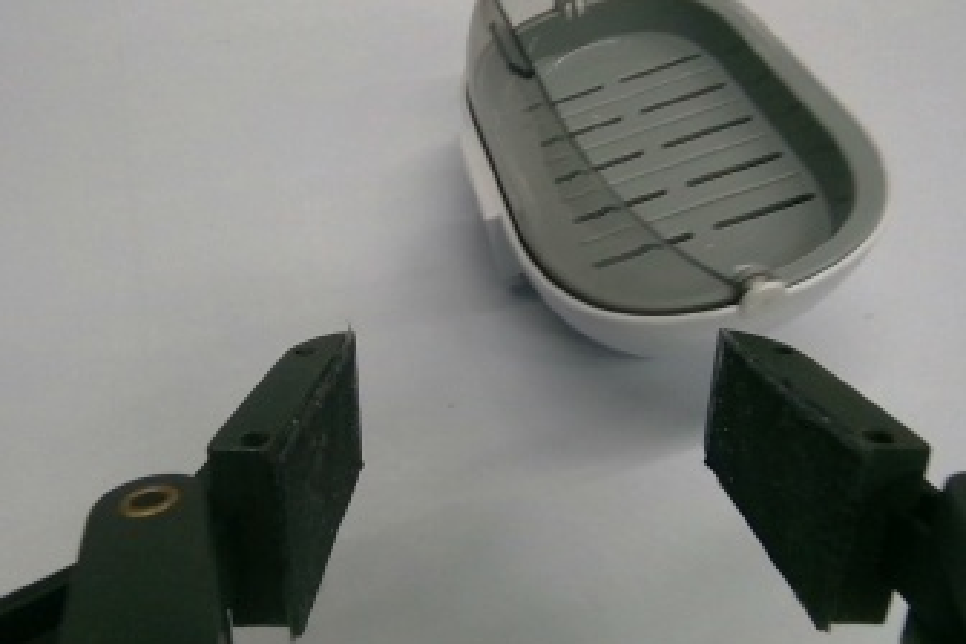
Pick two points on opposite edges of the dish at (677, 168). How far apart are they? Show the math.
Physical span ≈ 10.0 cm
Opposite edges: (470, 175), (886, 175)
Span in pixels = 886 − 470 = 416 px
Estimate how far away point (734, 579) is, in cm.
14.3
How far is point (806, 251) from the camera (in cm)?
14.3
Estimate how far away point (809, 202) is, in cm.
15.0
